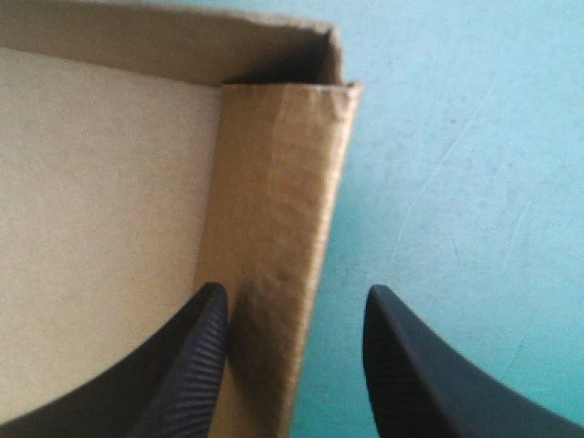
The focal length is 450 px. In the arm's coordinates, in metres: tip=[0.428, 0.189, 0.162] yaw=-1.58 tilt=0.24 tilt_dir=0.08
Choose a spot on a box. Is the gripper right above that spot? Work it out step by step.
Box: pixel (175, 136)
Where the gripper would land: (296, 316)
Offset right in the image ≈ -0.051 m
Offset up in the image ≈ 0.048 m
Image right, in the arm's axes = (cos(yaw), sin(yaw)) = (cos(-1.58), sin(-1.58)) = (-0.009, -1.000)
Image up, in the arm's axes = (-sin(yaw), cos(yaw)) = (1.000, -0.009)
Move = offset right * image right + offset up * image up = -0.051 * (-0.009, -1.000) + 0.048 * (1.000, -0.009) = (0.048, 0.051) m
Target = tip + move = (0.428, 0.189) + (0.048, 0.051) = (0.476, 0.240) m
Length of the move = sqrt(0.048^2 + 0.051^2) = 0.070 m
Lined up (within 0.02 m)? 0.070 >= 0.02, so no
